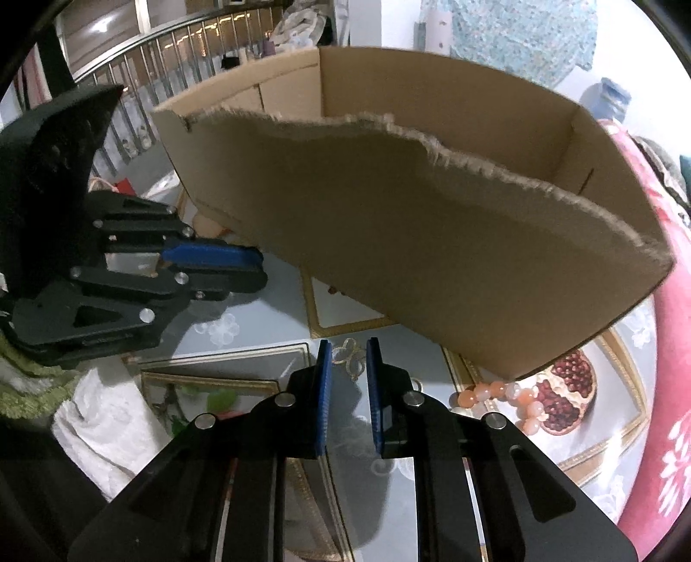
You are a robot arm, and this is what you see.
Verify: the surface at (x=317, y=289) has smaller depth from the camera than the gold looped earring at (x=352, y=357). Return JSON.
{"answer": false}
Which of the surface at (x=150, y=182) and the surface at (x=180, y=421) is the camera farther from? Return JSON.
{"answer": "surface at (x=150, y=182)"}
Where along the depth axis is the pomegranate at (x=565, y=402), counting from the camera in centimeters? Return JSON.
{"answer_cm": 10.9}
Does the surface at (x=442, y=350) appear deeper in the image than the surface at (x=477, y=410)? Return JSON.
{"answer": true}
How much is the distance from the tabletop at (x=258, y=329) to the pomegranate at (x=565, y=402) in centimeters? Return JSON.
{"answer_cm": 19.6}
